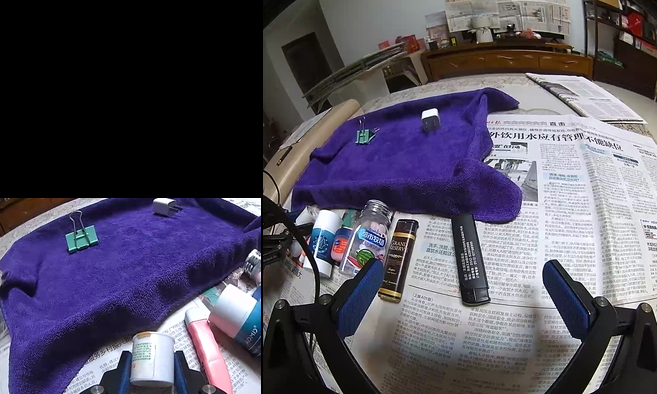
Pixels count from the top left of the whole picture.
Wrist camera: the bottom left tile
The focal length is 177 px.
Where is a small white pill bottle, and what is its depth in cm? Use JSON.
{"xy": [153, 360], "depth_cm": 10.0}
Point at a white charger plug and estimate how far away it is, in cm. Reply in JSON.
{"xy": [163, 207], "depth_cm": 24.5}
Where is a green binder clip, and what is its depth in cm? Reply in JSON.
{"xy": [82, 240], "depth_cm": 20.8}
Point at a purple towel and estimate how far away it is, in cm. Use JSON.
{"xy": [111, 272], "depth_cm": 18.1}
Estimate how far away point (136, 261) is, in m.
0.190
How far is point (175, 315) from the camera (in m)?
0.151
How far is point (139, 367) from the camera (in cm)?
9.9
